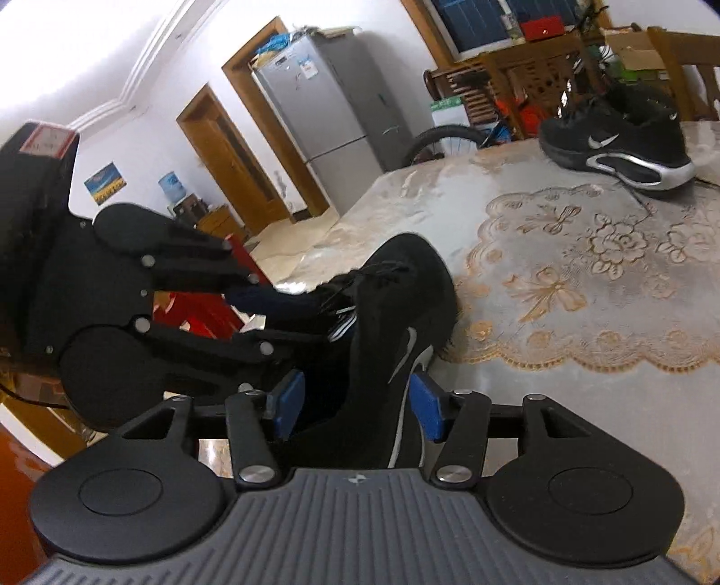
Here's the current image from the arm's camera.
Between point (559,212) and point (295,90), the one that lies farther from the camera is point (295,90).
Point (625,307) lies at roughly 0.2 m from the camera.
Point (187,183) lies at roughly 3.7 m from the camera.
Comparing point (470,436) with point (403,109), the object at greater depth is point (403,109).
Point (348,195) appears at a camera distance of 2.3 m.
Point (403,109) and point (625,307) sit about 2.5 m from each other.
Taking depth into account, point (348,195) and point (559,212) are 2.1 m apart.
